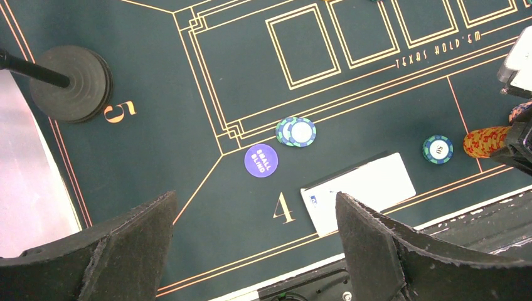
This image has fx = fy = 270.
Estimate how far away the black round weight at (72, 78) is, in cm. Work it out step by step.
Real size ≈ 10.4 cm
Edge pixels: (62, 120), (80, 47)
Size in the image = √((80 − 62)² + (120 − 47)²) = 75 px
Depth = focal length × real size / size in the image = 270 × 10.4 / 75 = 37.4 cm
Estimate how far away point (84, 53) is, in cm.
36.9
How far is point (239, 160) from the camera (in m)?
0.385
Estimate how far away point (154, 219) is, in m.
0.117
